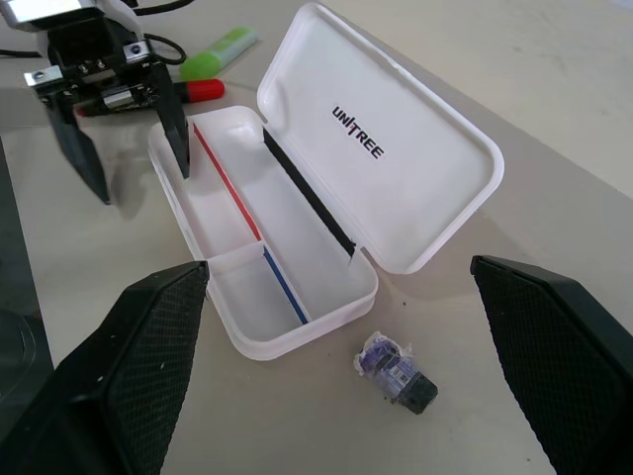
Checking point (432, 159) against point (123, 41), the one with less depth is point (432, 159).
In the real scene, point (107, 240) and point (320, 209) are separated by 0.14 metres, point to point.
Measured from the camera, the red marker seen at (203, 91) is 0.34 metres away.
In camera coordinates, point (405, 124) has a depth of 0.22 metres.
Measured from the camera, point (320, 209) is 0.26 metres away.
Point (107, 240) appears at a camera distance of 0.25 metres.
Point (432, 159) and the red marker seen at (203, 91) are 0.22 metres apart.
